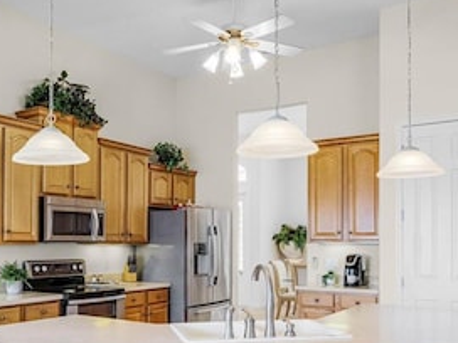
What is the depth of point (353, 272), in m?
5.55
